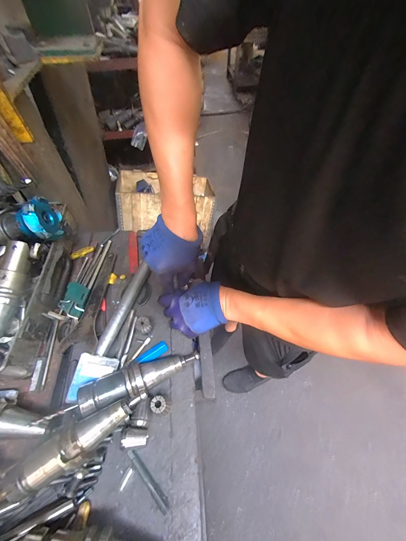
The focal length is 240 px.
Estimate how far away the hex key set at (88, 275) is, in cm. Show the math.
Endpoints: (109, 239), (71, 318)
Actual span ≈ 19.6 cm
Apparent span = sqrt((109 - 71)^2 + (318 - 239)^2) = 88 px
Depth = focal length * actual span / apparent span = 240 * 19.6 / 88 = 53.5 cm
